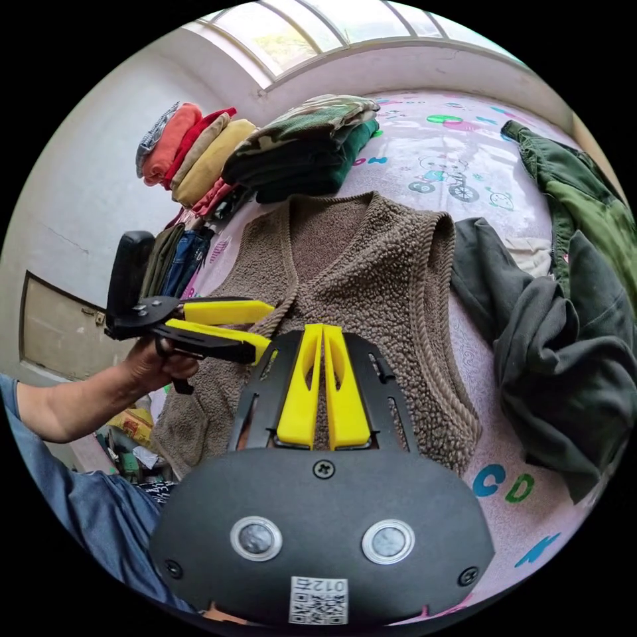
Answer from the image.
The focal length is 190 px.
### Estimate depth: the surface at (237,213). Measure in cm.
51.0 centimetres

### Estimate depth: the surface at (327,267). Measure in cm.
25.1 centimetres

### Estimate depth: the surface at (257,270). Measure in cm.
31.6 centimetres

